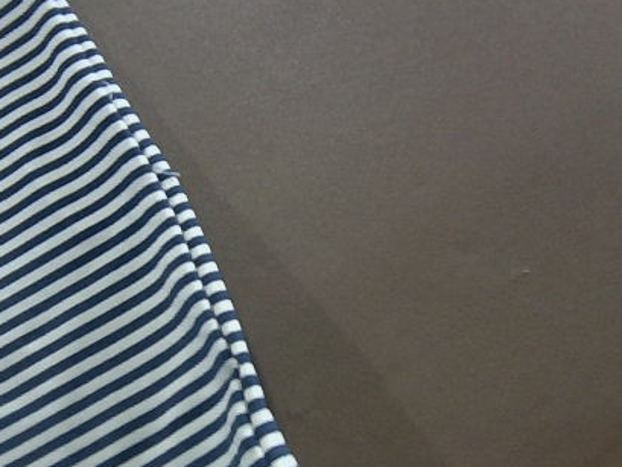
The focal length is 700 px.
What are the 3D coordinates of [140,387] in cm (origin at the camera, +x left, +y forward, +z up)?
(4.8, 19.4, -4.3)

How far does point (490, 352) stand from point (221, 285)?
0.08m

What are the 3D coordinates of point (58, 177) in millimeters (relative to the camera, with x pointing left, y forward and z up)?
(77, 214, 17)

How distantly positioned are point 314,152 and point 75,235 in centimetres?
7.6

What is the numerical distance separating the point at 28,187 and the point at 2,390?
0.202ft

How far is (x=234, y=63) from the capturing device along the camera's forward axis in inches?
8.93

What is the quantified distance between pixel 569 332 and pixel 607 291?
0.02 m

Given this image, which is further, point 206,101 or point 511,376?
point 206,101

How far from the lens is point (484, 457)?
0.621 feet

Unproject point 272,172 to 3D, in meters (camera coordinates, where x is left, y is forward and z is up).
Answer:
(0.012, 0.216, 0.019)

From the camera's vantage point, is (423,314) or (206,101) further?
(206,101)

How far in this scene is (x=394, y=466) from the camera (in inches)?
7.49

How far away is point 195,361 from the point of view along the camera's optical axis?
19.3 cm

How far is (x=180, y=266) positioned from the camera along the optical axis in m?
0.20

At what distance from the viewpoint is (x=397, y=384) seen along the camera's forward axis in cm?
19.6

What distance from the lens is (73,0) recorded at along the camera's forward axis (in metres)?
0.24

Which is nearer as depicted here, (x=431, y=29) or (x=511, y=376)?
(x=511, y=376)

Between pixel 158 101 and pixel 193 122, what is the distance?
0.01 m

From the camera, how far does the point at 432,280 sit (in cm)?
20.3

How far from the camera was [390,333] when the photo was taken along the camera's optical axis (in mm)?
200

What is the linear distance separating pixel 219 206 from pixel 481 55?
93 millimetres
